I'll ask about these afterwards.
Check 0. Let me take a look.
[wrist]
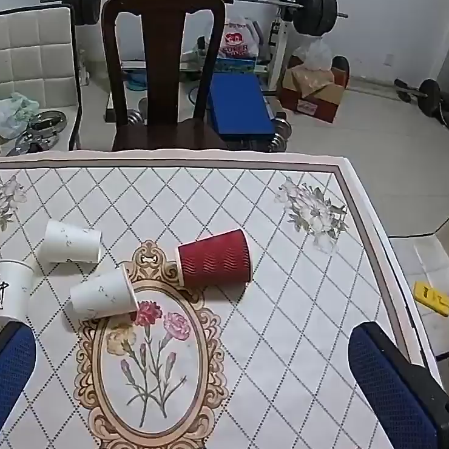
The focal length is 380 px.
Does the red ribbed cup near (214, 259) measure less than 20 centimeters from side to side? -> yes
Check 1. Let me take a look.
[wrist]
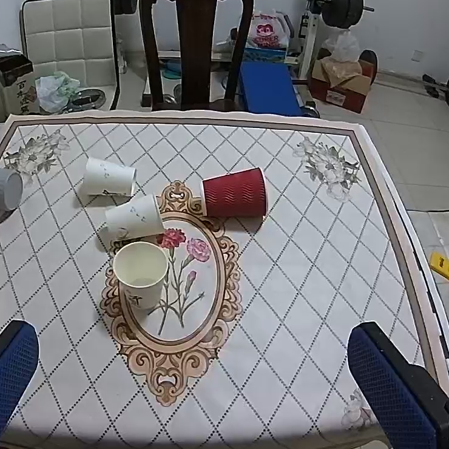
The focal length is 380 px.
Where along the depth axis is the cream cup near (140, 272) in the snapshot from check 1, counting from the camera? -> approximately 51.4 centimeters
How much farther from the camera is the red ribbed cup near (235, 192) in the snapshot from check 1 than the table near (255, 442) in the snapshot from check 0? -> 18.1 centimeters
